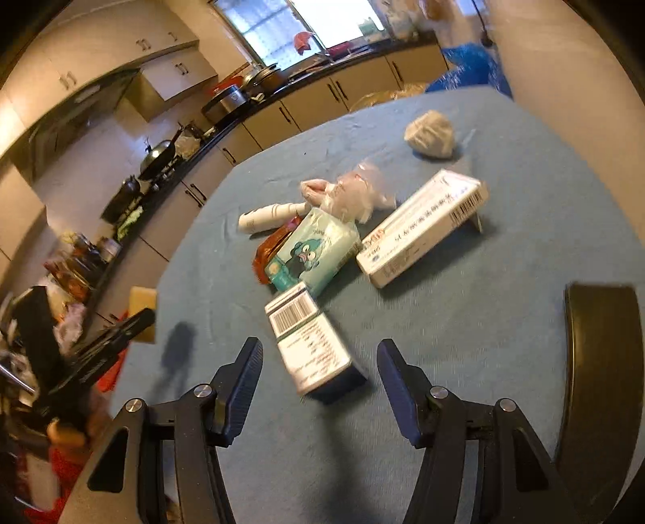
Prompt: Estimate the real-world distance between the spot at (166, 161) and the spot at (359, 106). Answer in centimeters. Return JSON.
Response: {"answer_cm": 118}

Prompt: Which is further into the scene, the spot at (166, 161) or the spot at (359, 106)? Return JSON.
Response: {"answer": "spot at (166, 161)"}

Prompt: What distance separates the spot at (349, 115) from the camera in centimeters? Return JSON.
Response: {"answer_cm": 46}

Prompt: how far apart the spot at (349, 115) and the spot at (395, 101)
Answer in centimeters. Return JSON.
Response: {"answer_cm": 11}

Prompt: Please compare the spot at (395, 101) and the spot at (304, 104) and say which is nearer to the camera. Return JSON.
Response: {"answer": "spot at (395, 101)"}

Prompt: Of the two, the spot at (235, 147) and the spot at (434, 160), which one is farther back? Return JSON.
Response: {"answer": "spot at (235, 147)"}

